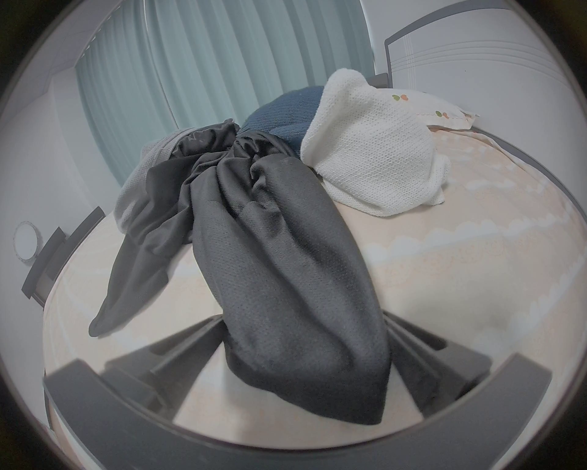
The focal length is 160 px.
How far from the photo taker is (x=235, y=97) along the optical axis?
37.47 inches

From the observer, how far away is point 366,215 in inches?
4.63

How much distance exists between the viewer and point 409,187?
0.098 m

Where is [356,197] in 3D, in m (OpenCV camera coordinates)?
(0.053, -0.031, 0.124)

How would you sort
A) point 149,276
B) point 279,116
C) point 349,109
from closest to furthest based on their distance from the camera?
point 349,109 < point 149,276 < point 279,116

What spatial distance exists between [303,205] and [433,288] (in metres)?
0.090

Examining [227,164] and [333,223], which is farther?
[227,164]

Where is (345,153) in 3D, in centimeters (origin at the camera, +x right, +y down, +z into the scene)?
(4.1, -6.4, 11.2)

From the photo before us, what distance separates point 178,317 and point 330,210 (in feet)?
0.417

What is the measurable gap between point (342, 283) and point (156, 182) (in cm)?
23.7

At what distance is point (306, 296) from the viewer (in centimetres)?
7.6

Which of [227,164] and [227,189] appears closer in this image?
[227,189]

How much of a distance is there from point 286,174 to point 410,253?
0.331ft

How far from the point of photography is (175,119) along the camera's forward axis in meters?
1.032

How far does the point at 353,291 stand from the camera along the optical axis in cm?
7.1

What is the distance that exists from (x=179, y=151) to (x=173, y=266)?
0.193 m

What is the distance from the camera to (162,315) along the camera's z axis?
0.093 meters

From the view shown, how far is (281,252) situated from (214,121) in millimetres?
1536

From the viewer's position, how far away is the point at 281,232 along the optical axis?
103mm

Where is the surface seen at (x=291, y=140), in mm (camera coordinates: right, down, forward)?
(-2, -107, 162)

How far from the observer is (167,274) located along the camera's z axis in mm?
126

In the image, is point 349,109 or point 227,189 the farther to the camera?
point 227,189

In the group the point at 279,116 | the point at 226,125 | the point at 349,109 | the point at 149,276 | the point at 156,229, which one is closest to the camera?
the point at 349,109
